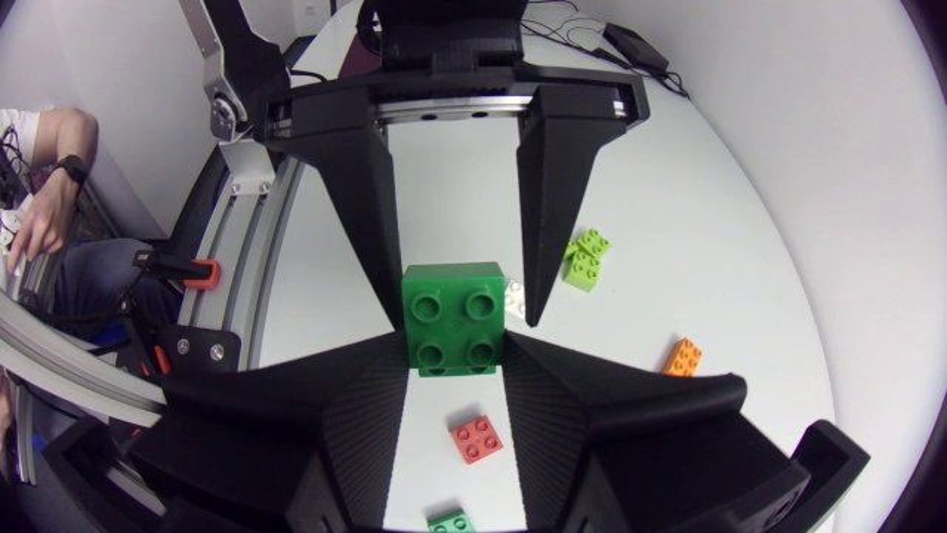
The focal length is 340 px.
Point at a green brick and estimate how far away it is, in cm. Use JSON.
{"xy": [453, 320], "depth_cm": 11.2}
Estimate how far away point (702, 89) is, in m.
0.662
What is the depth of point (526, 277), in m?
0.125
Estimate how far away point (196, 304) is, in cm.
23.7
